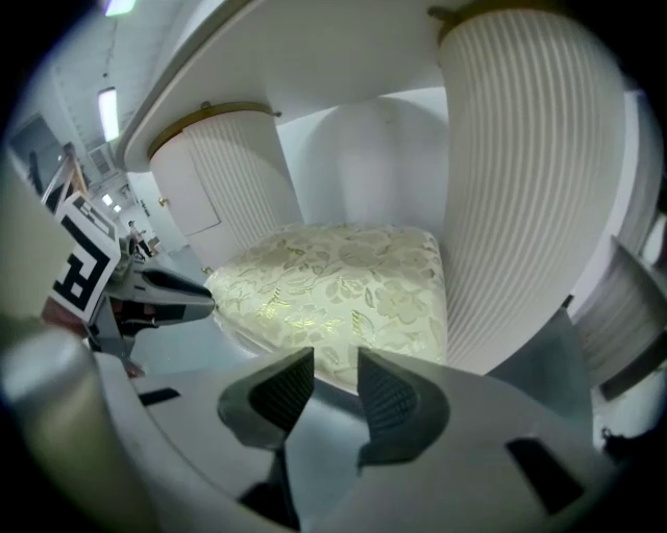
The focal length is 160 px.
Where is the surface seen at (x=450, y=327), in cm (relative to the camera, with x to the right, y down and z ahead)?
(23.0, 12.2, 26.6)

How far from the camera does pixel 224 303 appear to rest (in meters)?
0.157

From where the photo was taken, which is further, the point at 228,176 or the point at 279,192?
the point at 279,192

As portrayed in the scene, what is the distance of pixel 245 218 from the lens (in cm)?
32.6

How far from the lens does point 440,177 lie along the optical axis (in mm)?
440

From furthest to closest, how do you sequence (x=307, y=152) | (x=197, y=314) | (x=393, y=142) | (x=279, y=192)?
(x=307, y=152)
(x=393, y=142)
(x=279, y=192)
(x=197, y=314)

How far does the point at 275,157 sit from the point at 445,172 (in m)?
0.531

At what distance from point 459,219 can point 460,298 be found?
0.137 metres

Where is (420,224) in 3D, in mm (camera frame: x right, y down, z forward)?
(335, -172, 574)

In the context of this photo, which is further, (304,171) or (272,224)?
(304,171)

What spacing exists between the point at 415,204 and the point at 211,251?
2.249 feet

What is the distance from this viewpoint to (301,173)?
651 millimetres

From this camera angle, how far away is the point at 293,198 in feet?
1.415

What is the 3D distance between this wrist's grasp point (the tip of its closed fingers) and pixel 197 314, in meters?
0.155

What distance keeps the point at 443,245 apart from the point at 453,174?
135mm

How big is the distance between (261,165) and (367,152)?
392 millimetres

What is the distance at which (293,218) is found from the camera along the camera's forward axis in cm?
43.5

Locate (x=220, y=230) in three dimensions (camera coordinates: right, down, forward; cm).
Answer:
(-27.5, -8.7, 31.8)

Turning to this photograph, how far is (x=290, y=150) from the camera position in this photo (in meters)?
0.597

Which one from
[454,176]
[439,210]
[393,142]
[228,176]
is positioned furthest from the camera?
[439,210]

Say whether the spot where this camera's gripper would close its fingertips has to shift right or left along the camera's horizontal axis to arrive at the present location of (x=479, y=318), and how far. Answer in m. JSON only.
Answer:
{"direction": "right", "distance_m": 0.246}

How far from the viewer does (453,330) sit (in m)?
0.259

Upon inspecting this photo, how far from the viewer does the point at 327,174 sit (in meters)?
0.610

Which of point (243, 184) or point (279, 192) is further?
point (279, 192)

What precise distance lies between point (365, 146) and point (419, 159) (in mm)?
198

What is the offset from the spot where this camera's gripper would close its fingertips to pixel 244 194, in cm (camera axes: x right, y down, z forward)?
(-19.9, -21.7, 19.7)
